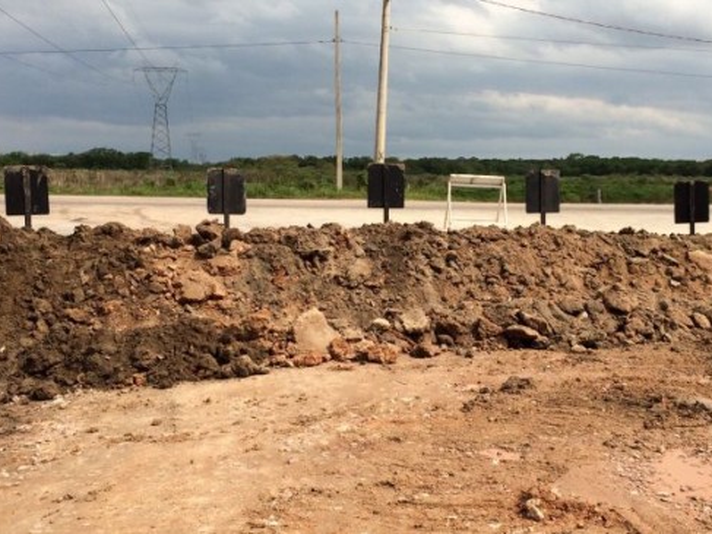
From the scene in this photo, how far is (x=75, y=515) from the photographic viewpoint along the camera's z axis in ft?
16.4

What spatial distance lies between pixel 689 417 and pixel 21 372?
5108 millimetres

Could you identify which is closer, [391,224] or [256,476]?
[256,476]

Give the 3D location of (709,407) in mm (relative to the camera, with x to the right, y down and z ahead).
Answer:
(2540, 1008, 6755)

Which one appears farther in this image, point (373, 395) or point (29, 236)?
point (29, 236)

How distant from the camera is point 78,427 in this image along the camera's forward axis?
659 centimetres

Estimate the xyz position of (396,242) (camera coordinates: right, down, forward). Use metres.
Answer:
(0.43, -0.26, 10.09)

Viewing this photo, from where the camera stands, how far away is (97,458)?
5.94 m

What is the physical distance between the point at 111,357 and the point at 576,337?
13.8ft

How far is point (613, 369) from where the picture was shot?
8099mm

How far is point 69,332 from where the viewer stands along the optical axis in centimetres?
824

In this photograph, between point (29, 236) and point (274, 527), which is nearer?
point (274, 527)

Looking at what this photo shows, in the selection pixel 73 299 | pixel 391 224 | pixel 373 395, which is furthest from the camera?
pixel 391 224

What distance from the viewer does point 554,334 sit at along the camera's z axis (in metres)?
8.97

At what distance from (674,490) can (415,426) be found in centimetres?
180

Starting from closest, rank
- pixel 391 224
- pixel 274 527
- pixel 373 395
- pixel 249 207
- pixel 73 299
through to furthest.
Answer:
pixel 274 527, pixel 373 395, pixel 73 299, pixel 391 224, pixel 249 207

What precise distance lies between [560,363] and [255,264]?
122 inches

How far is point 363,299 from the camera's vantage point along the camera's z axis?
9256 millimetres

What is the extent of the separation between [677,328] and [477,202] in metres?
21.8

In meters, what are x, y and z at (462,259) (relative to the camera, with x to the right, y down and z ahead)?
(1.13, -0.08, 10.09)

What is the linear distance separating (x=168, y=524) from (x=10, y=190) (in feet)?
22.3

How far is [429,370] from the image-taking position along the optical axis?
8.00 metres

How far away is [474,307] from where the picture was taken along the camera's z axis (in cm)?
915
